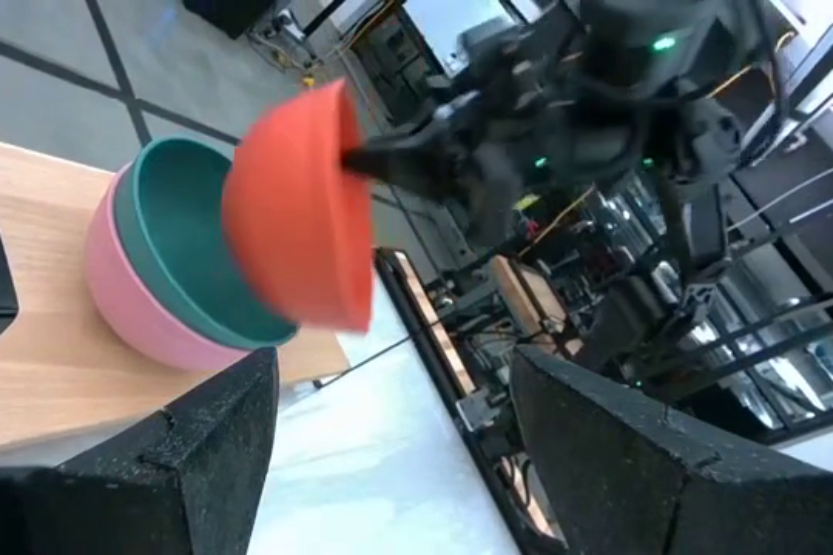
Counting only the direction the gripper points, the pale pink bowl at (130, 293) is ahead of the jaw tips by 12 cm.
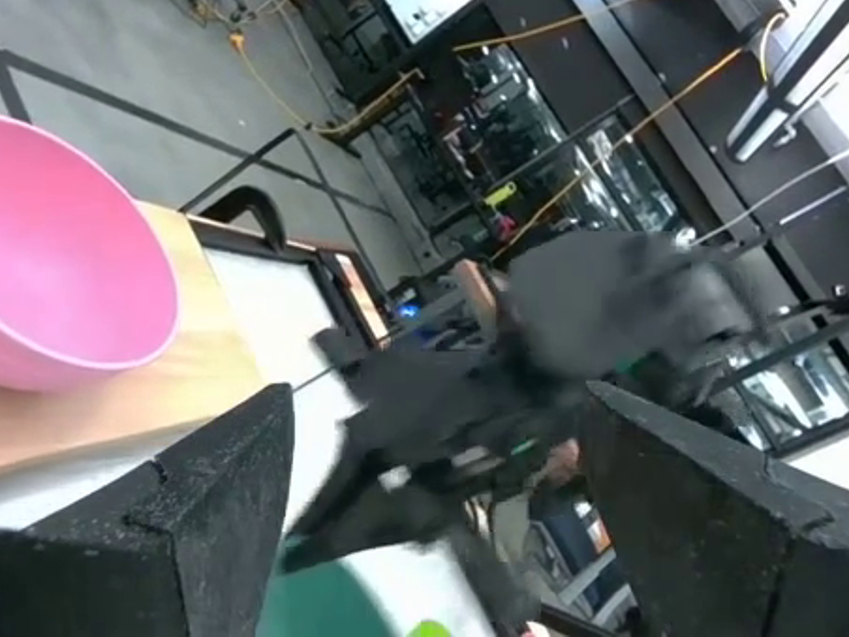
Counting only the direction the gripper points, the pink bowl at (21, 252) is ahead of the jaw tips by 23 cm.
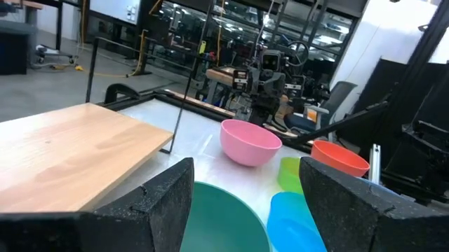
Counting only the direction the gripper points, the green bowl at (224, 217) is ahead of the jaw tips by 14 cm.
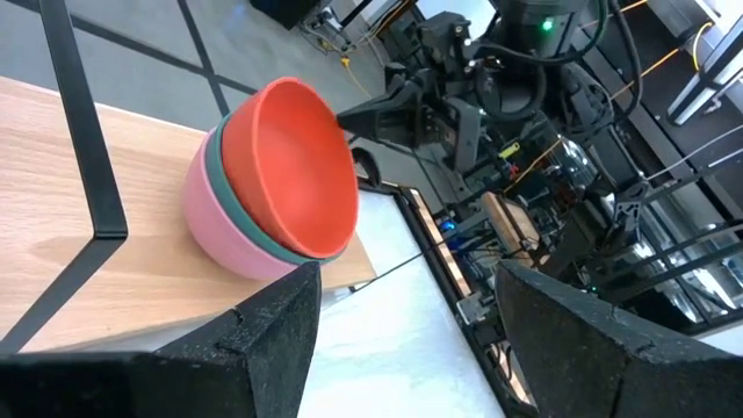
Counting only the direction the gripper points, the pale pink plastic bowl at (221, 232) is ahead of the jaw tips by 11 cm.
